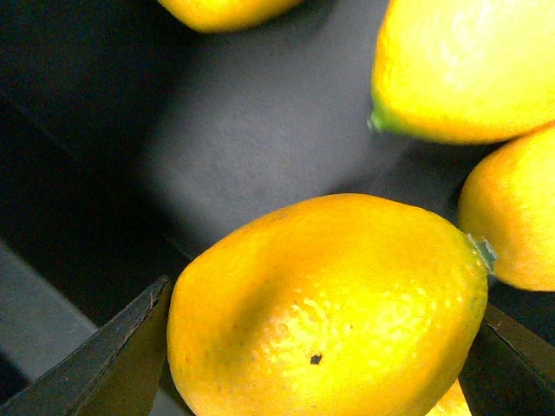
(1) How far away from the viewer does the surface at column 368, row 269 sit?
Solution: ~6.9 cm.
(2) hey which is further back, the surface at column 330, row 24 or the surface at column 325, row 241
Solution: The surface at column 330, row 24.
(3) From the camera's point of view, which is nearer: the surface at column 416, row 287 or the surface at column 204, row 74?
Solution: The surface at column 416, row 287.
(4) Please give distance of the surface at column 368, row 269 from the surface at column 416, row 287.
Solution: ~1.0 cm.
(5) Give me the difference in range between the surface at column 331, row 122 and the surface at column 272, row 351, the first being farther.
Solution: ~10.1 cm.
